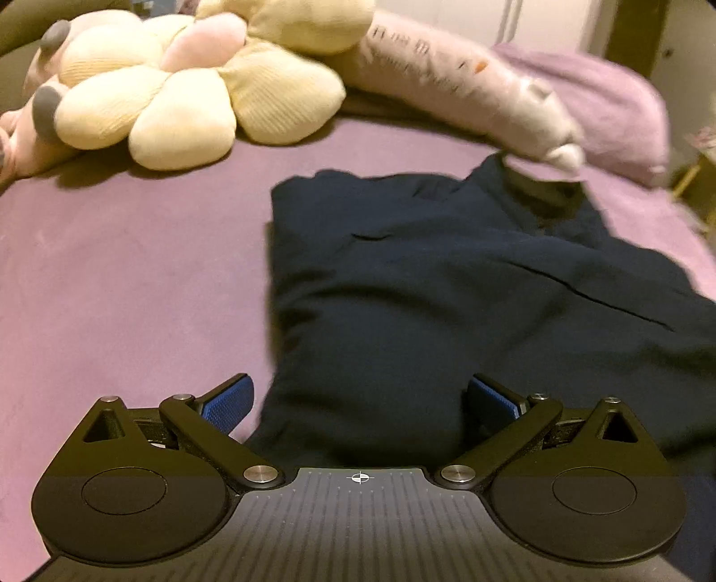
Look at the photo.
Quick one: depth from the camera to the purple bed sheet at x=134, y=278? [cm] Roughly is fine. 23 cm.
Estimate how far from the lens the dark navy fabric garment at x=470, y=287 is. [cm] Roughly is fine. 19 cm.
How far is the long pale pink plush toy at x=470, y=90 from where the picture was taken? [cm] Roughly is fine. 42 cm.
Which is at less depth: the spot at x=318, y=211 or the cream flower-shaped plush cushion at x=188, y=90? The spot at x=318, y=211.
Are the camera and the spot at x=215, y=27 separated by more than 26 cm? Yes.
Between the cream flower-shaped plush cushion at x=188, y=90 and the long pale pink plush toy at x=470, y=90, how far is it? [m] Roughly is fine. 0.41 m.
